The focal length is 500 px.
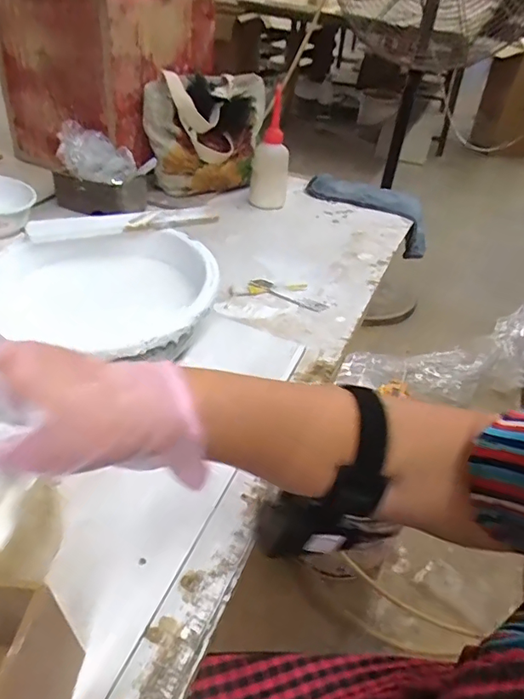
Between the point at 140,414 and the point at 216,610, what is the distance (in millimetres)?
177

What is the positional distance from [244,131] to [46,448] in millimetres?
744

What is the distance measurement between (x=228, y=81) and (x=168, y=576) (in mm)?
780

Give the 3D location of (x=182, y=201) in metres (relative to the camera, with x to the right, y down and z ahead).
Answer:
(-0.133, -0.247, 0.846)

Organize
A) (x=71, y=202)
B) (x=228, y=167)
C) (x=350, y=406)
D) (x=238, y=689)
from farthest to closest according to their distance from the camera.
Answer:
(x=228, y=167) → (x=71, y=202) → (x=238, y=689) → (x=350, y=406)

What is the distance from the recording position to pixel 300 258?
28.70 inches

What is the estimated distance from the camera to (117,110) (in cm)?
74.7

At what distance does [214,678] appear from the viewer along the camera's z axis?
380 millimetres

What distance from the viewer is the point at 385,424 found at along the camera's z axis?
0.312m

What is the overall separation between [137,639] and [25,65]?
2.668 feet

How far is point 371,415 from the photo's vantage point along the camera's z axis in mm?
312

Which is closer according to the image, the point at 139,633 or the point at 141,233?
the point at 139,633

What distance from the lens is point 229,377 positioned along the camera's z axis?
29.7 cm

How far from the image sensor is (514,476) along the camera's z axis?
0.266 metres

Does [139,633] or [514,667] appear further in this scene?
[139,633]

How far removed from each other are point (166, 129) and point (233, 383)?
626 mm

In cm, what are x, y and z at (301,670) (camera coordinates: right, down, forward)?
(3.0, 24.5, 38.5)

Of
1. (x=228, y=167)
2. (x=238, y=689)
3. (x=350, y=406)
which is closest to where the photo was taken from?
(x=350, y=406)

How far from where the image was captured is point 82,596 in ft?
1.113

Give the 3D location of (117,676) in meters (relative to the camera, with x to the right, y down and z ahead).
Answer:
(-0.089, 0.203, 0.312)

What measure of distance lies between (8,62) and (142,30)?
9.22 inches

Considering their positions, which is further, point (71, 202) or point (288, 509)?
point (71, 202)

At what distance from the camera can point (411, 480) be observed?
0.301 m
